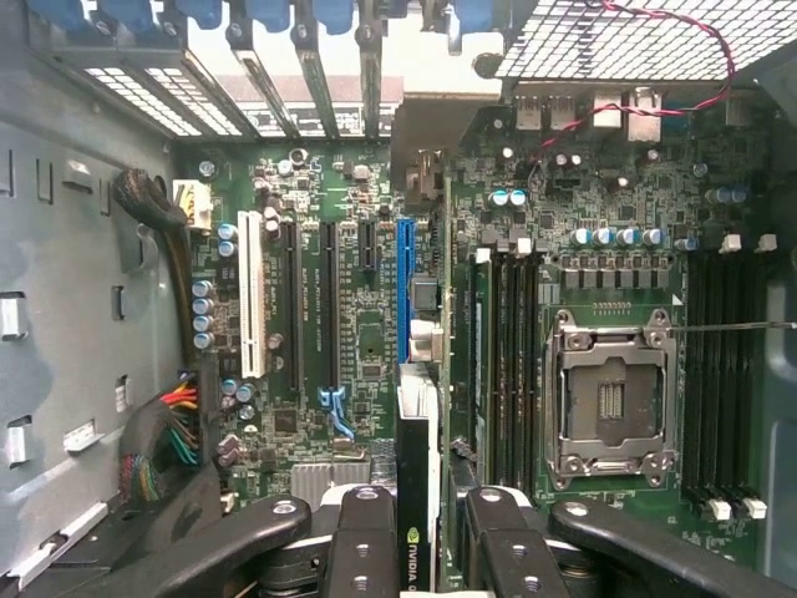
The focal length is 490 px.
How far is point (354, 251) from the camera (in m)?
0.266
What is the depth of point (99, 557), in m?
0.159
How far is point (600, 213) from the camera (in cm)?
27.0
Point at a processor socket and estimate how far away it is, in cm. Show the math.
Location: (610, 376)
Endpoints: (608, 327), (610, 475)
Span in the image = sqrt((610 - 608)^2 + (475 - 327)^2) = 148 px
True span ≈ 8.4 cm
Depth = focal length * true span / span in the image = 490 * 8.4 / 148 = 27.8 cm
